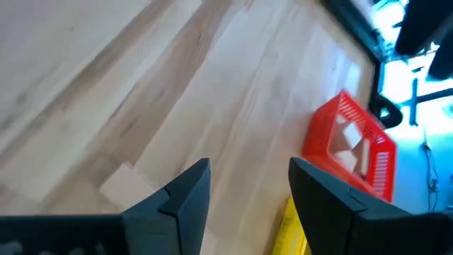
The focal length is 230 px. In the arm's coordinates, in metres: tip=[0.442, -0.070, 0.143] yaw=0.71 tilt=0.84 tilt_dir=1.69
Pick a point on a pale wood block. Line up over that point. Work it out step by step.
Pale wood block: at (126, 188)
Where the gripper would land: (162, 184)
Gap right in the picture ≈ -0.033 m
Gap up in the picture ≈ -0.005 m
Picture right, in the arm's axes = (cos(yaw), sin(yaw)) = (cos(0.71), sin(0.71)) = (0.758, 0.652)
Picture up, in the arm's axes = (-sin(yaw), cos(yaw)) = (-0.652, 0.758)
Move = gap right × picture right + gap up × picture up = -0.033 × (0.758, 0.652) + (-0.005) × (-0.652, 0.758) = (-0.022, -0.025) m
New position = tip + move = (0.442, -0.070) + (-0.022, -0.025) = (0.420, -0.095) m
Length of the move = √((-0.022)² + (-0.025)²) = 0.033 m
Lined up before moving (within 0.02 m)? 0.033 ≥ 0.02, so no
